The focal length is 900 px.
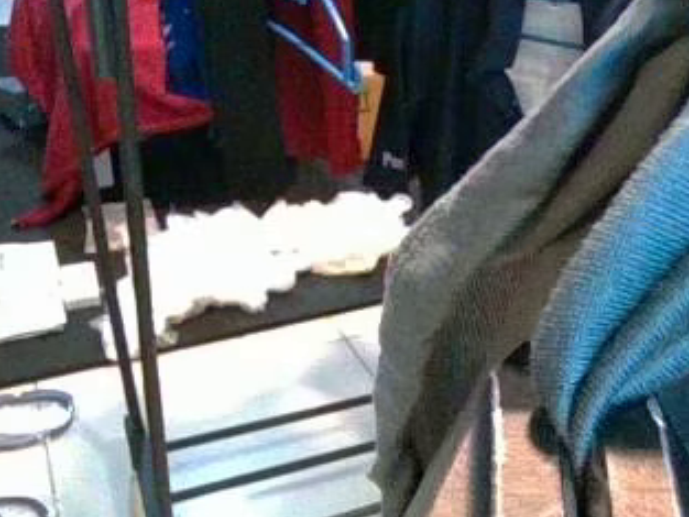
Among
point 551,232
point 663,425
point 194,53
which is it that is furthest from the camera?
point 194,53

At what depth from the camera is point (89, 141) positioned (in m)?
1.03

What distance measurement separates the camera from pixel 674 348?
79 mm

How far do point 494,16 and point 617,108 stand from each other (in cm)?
89.4

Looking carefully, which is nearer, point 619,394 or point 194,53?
point 619,394

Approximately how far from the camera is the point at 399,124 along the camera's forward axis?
1009mm

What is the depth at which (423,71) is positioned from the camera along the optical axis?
97.8 cm

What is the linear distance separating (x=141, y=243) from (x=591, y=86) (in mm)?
775

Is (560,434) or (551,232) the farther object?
(551,232)

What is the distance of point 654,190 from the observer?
80 mm

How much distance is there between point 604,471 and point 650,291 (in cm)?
1.8

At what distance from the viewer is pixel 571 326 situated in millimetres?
78

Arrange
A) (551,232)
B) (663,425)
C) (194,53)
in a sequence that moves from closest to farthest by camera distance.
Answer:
(663,425) → (551,232) → (194,53)

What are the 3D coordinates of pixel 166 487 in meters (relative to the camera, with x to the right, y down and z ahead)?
(-0.188, 0.245, 1.002)

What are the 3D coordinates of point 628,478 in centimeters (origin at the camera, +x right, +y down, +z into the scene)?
(2.3, 1.8, 7.1)

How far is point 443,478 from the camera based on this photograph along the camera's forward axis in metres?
0.08

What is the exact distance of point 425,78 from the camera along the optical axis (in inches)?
38.61

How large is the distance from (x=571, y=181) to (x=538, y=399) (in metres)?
0.04

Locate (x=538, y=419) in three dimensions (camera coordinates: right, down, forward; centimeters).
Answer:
(1.7, 1.4, 7.8)

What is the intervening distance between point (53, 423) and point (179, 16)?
0.70 metres

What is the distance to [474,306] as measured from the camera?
0.12m

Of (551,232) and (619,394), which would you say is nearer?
(619,394)
